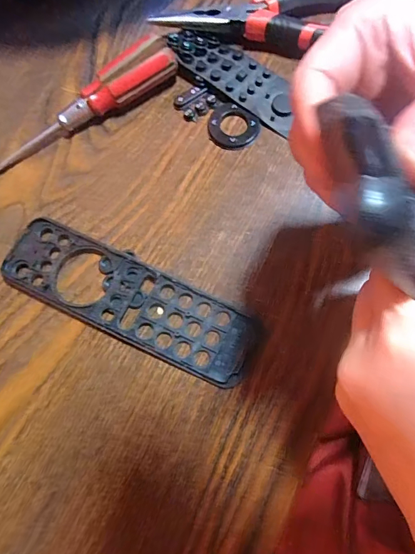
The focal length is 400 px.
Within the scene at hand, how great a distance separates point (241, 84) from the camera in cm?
27.1

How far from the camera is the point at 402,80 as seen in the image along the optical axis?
0.13m

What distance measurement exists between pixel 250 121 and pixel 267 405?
18.1 centimetres

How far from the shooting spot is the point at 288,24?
0.27 meters

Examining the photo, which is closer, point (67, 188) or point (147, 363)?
point (147, 363)

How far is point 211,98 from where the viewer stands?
27.5cm

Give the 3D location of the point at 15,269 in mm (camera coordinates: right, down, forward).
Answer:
(-106, -4, 255)

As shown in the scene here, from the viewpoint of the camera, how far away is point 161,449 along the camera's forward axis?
0.22 m

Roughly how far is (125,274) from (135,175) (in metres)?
0.07

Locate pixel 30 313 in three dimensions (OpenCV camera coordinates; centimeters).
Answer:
(-9.7, 2.1, 25.2)

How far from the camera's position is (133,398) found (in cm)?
22.9

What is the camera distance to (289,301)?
0.23 meters

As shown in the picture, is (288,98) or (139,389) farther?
(288,98)

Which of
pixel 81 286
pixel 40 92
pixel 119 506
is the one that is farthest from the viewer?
pixel 40 92

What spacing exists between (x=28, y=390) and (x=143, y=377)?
2.45 inches

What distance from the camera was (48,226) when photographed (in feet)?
0.86

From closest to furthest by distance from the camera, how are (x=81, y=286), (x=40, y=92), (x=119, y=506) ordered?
(x=119, y=506), (x=81, y=286), (x=40, y=92)

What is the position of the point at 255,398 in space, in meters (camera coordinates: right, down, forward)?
(0.029, 0.067, 0.217)

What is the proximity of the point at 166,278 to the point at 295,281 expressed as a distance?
7.6cm

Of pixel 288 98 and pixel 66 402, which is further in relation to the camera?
pixel 288 98

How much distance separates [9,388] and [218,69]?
0.23 meters

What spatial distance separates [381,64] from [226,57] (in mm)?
174

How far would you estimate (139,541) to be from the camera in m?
0.21
